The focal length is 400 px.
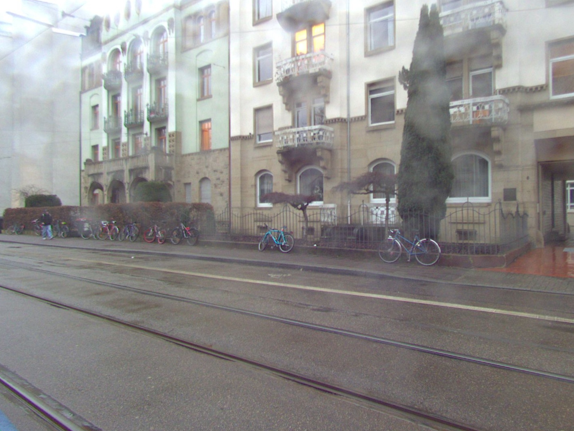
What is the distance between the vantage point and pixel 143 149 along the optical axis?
29.4 metres

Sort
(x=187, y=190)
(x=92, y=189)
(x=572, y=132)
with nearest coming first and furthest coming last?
(x=572, y=132), (x=187, y=190), (x=92, y=189)

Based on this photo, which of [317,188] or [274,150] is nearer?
[317,188]

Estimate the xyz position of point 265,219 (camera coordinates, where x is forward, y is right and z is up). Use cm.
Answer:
(2289, -123, -23)

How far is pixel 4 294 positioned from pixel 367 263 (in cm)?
842

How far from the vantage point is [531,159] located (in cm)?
1423

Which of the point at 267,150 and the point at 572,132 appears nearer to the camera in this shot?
the point at 572,132

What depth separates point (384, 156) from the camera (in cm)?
1816

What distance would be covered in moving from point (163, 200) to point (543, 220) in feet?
58.9

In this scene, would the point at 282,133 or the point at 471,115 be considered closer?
the point at 471,115

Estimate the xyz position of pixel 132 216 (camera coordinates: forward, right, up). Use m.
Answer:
(20.92, -7.91, -0.06)

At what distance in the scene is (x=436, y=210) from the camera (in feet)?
37.3

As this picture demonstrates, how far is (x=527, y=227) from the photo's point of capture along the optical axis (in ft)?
45.3

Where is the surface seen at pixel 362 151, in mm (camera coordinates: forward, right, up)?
(18917, 3611, 2941)

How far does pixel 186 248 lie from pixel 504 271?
1212cm

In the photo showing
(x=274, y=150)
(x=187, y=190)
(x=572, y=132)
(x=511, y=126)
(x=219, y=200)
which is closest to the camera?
(x=572, y=132)

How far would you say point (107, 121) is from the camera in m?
33.3

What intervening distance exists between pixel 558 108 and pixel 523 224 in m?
4.31

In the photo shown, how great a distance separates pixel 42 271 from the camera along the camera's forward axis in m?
11.0

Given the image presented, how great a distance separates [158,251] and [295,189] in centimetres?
810

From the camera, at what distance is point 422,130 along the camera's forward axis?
1144 cm

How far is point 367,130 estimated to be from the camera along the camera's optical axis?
18771 millimetres

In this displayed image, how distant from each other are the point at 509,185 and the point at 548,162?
174 cm
